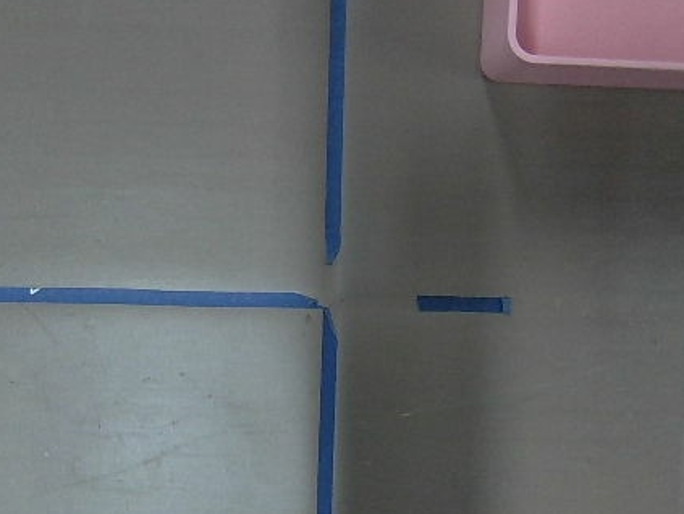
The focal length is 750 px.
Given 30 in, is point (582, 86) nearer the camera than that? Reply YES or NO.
YES
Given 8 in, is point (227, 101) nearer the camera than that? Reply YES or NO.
NO
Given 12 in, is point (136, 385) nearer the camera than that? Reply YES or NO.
NO
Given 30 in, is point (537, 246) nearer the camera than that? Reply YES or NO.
YES
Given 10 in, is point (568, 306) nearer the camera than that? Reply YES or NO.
NO
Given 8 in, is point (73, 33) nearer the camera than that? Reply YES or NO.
NO
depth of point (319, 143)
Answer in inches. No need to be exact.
19
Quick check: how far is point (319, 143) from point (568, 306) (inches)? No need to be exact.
8
